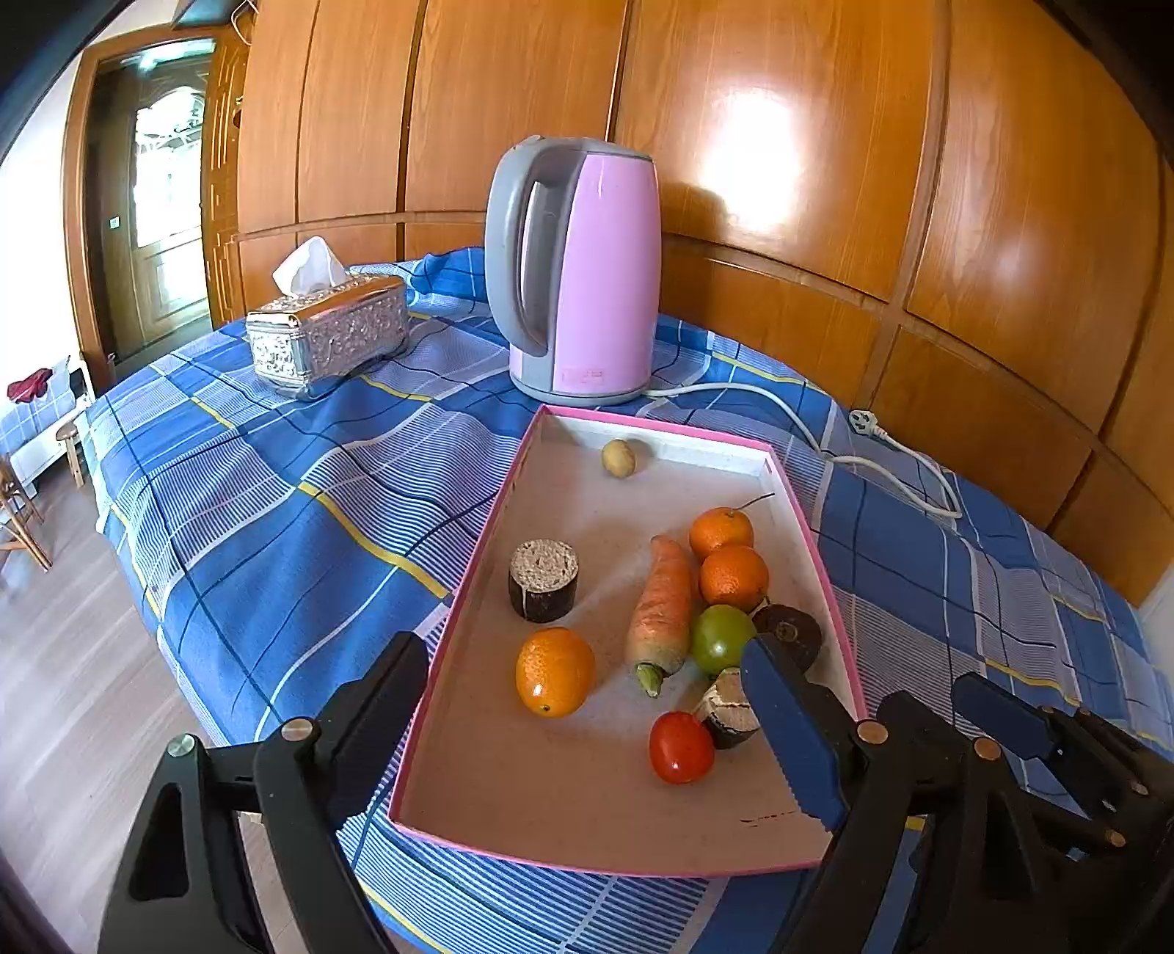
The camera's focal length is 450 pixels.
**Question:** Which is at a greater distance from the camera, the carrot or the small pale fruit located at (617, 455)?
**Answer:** Ranking the carrot and the small pale fruit located at (617, 455) by depth, the farther comes out as the small pale fruit.

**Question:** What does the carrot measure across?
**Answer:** The span of the carrot from edge to edge is 26 mm.

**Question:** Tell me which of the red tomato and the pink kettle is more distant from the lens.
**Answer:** Out of the red tomato and the pink kettle, the one further from the camera is the pink kettle.

